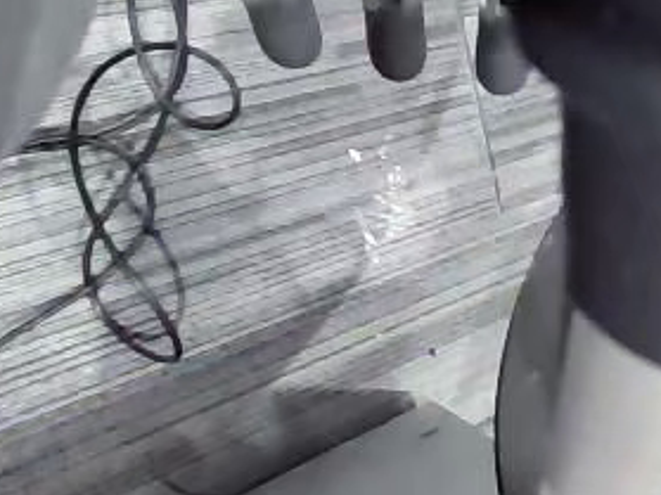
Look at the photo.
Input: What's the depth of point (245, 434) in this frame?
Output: 25.3 inches
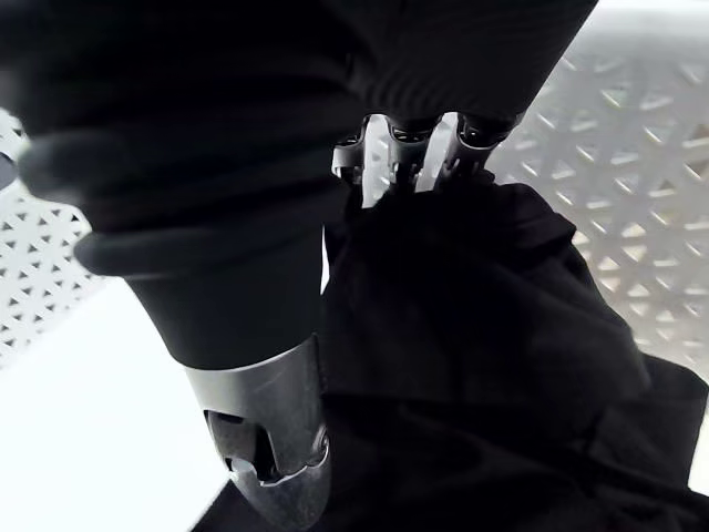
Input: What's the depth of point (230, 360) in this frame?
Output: 2.4 inches
